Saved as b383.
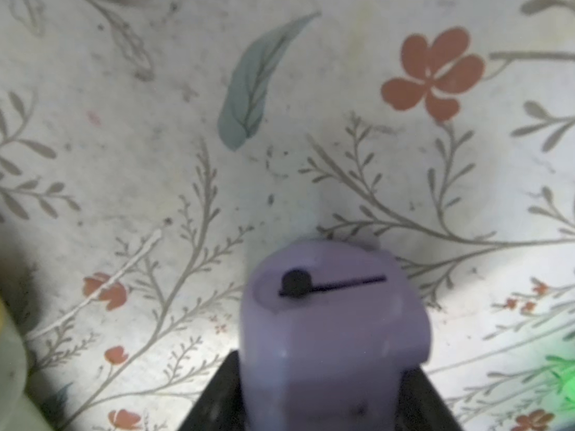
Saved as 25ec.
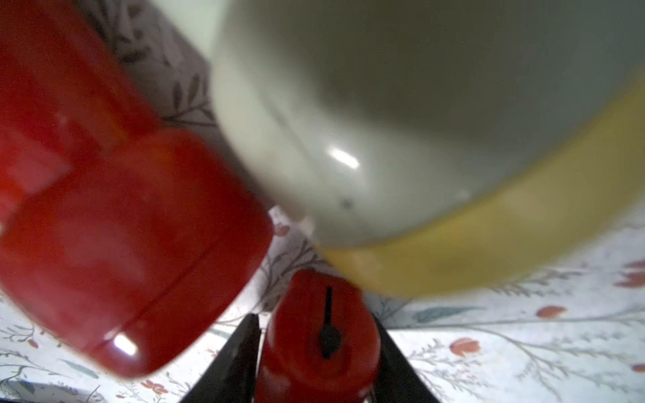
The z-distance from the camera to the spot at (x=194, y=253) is 4.0 cm.
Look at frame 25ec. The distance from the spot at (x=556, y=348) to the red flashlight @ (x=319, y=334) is 9.6 cm.
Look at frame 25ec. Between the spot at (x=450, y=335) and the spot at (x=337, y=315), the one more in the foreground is the spot at (x=337, y=315).
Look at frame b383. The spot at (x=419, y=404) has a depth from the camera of 7.5 cm.
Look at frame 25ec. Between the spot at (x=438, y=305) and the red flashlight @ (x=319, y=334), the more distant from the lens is the spot at (x=438, y=305).
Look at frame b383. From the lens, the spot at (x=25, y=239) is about 9.7 cm away.
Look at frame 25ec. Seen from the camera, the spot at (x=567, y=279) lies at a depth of 7.3 cm.
